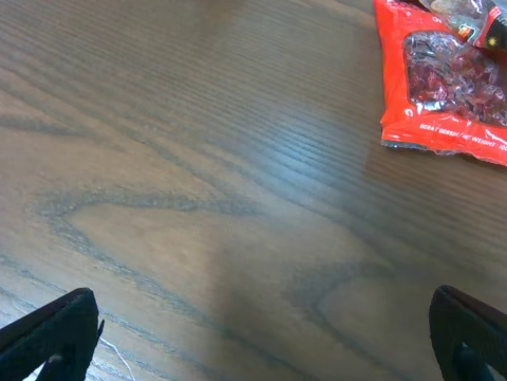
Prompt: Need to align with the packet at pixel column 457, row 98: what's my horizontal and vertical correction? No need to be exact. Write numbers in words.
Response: Right by one hundred twenty millimetres, up by thirty-five millimetres.

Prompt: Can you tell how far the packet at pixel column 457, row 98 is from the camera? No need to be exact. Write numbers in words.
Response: Two hundred six millimetres.

